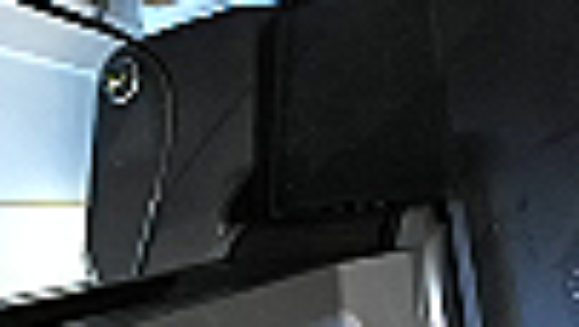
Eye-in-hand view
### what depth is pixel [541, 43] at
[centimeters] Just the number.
38.7

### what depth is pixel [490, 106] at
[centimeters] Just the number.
39.9

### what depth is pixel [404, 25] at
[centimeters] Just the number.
49.4

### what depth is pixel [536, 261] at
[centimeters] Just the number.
36.2

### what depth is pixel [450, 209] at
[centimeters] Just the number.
36.1

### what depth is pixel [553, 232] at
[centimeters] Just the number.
36.0

